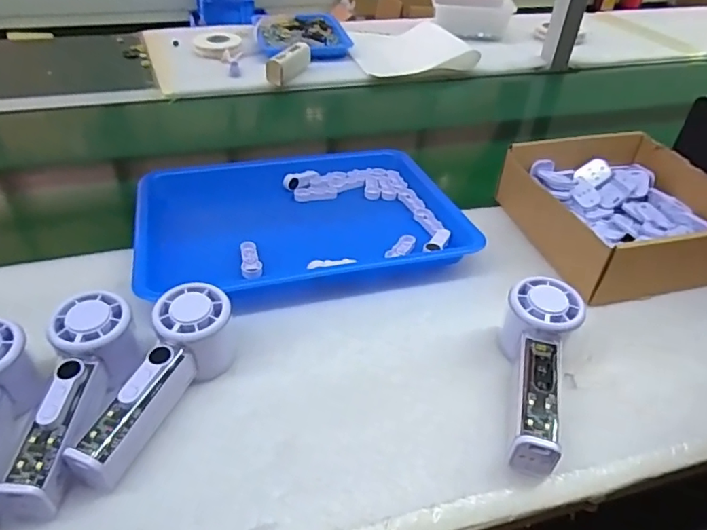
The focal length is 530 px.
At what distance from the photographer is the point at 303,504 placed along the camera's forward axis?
344 millimetres

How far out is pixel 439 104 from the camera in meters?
1.056

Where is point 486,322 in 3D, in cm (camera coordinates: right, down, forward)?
(12.1, 5.2, 48.5)

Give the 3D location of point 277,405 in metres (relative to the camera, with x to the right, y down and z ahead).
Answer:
(-0.058, 0.107, 0.404)

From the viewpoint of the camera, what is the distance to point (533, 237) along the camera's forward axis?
0.624 metres

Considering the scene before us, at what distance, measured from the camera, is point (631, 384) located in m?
0.441

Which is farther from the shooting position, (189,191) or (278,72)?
(278,72)

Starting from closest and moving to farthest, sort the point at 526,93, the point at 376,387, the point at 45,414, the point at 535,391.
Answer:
1. the point at 45,414
2. the point at 535,391
3. the point at 376,387
4. the point at 526,93

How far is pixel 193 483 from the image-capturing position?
0.351 m

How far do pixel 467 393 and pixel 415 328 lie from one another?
0.264 ft

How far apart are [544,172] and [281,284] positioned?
0.352m

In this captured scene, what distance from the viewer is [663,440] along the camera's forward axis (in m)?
0.401

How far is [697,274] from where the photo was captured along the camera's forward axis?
0.527m

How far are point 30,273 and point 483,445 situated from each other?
0.451m

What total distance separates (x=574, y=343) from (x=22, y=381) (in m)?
0.440

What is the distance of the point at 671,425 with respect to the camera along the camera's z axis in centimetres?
41.2

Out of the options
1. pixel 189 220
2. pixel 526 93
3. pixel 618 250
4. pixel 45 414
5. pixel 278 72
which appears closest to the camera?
pixel 45 414

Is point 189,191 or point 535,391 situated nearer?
point 535,391

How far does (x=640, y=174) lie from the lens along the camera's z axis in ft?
2.084

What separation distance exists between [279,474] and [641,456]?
26.1 cm

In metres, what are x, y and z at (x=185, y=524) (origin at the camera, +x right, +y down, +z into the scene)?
(-0.106, 0.163, 0.332)

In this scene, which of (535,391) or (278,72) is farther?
(278,72)

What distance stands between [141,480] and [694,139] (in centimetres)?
63.2
